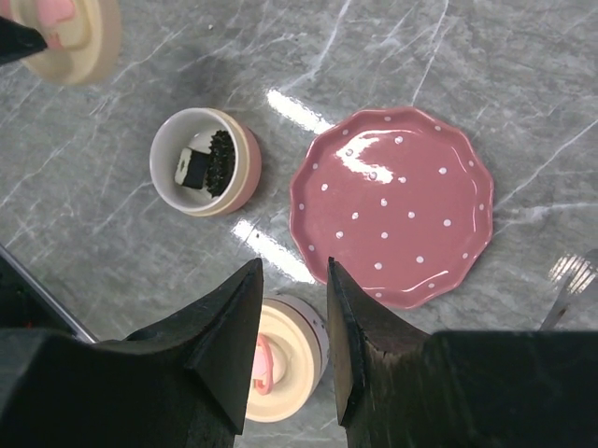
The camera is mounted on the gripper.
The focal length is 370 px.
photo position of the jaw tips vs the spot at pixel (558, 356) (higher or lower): Higher.
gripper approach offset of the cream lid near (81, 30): 22 centimeters.
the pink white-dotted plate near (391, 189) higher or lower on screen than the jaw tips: Higher.
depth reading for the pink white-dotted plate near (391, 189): 37 centimeters.
